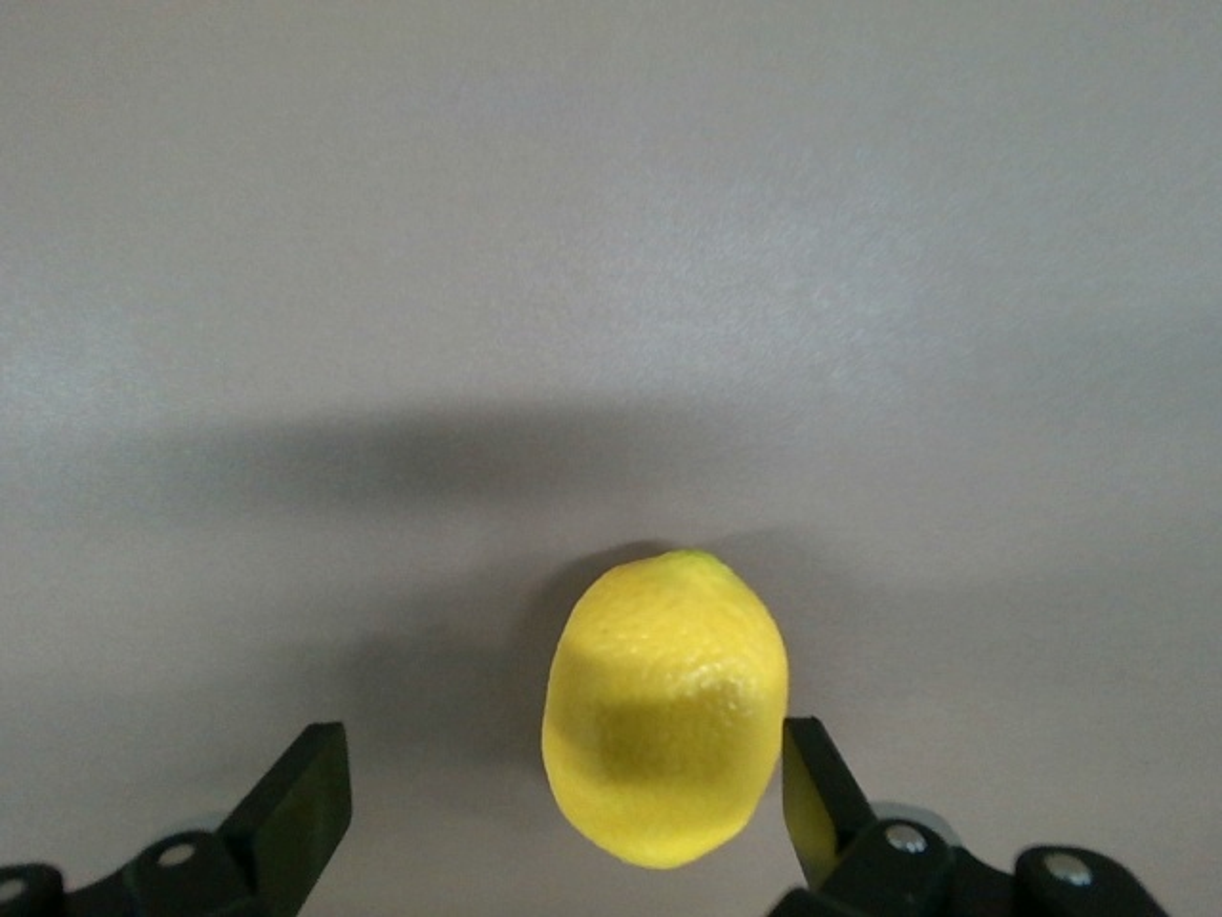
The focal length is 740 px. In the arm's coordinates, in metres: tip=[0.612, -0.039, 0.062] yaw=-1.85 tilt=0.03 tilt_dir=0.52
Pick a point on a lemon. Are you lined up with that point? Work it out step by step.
Lemon: pixel (667, 705)
Spot straight below the gripper: (570, 711)
Gap right in the image: about 0.022 m
Gap up in the image: about 0.004 m
Image right, in the arm's axes = (cos(yaw), sin(yaw)) = (cos(-1.85), sin(-1.85)) = (-0.276, -0.961)
Image up, in the arm's axes = (-sin(yaw), cos(yaw)) = (0.961, -0.276)
Move = gap right * image right + gap up * image up = 0.022 * (-0.276, -0.961) + 0.004 * (0.961, -0.276) = (-0.002, -0.022) m
Target = tip + move = (0.612, -0.039) + (-0.002, -0.022) = (0.610, -0.061) m
Distance to move = sqrt((-0.002)^2 + (-0.022)^2) = 0.022 m
Lined up (within 0.02 m)? 0.022 >= 0.02, so no
